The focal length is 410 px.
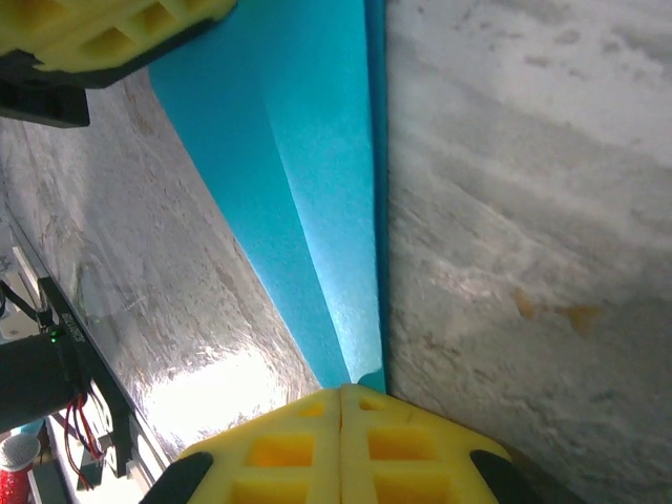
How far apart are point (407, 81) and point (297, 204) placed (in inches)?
1.44

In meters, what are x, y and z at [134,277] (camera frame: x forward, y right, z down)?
(0.195, -0.097, 0.012)

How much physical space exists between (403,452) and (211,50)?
10.3 cm

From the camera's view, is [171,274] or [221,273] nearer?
[221,273]

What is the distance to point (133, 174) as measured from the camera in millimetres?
170

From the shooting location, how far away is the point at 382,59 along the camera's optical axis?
0.071 metres

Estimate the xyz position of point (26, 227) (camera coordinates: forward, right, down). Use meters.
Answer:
(0.425, -0.325, -0.026)

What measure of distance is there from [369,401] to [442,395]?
1.5 centimetres

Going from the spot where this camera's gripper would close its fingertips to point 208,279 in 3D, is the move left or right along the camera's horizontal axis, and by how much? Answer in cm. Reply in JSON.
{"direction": "left", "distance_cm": 4.5}

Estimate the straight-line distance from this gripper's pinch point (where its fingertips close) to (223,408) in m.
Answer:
0.075

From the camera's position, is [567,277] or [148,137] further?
[148,137]

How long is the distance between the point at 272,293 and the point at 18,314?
0.429m

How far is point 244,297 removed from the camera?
0.123 meters

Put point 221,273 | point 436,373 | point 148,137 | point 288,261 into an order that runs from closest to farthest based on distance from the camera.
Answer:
point 436,373 → point 288,261 → point 221,273 → point 148,137

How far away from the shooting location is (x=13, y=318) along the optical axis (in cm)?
40.6

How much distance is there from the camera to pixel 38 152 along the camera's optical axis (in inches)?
11.99

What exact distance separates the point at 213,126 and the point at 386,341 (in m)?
0.075

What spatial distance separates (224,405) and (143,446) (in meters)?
0.143

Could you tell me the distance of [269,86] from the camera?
92mm

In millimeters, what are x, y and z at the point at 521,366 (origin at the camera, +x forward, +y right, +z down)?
(64, 29, 18)

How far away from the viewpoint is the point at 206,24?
0.098m

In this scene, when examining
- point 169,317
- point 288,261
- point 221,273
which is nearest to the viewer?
point 288,261

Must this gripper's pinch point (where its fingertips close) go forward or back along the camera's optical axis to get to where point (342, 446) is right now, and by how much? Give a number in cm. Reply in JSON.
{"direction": "back", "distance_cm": 2.8}

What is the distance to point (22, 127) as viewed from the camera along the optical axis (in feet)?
1.081

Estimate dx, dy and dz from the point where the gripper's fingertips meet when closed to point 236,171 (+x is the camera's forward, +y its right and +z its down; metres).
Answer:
(0.016, -0.028, -0.057)

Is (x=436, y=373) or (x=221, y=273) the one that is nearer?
(x=436, y=373)

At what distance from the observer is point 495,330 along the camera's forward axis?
0.219 ft
